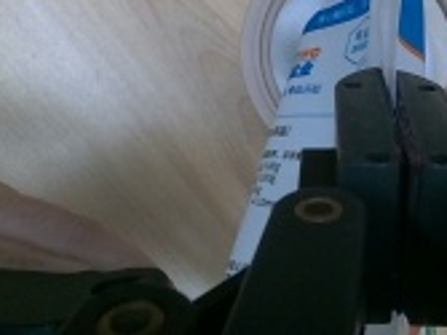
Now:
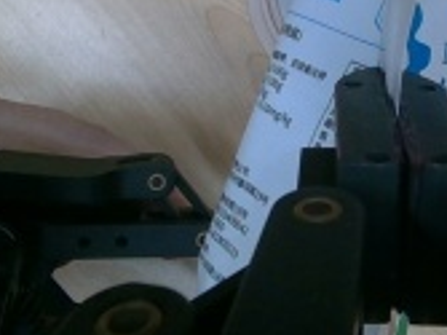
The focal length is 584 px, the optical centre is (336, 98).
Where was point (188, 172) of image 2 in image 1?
[179, 212]
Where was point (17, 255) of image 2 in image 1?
moved
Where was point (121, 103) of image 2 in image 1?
[115, 143]
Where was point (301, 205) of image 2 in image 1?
on the gripper
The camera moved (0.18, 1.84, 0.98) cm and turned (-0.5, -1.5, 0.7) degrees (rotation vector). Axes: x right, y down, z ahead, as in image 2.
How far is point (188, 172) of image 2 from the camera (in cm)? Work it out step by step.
In image 1: (179, 212)
Lens distortion: small
With the camera's turn undone = (179, 212) rotated by (0.5, 1.5, -0.7) degrees = (197, 208)
Disparity in y = 208 − 172 = 36 px
Pixels from centre = 208 − 98 = 110 px
Depth = (focal length × move down − pixels from centre × move ahead) / disparity = (584 × 1.84 − 110 × 0.98) / 36 = (1074.56 − 107.8) / 36 = 966.76 / 36 = 26.9 cm
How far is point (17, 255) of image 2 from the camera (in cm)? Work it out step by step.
In image 1: it moved, so can't triangulate
Depth by eye ≈ 15.2 cm
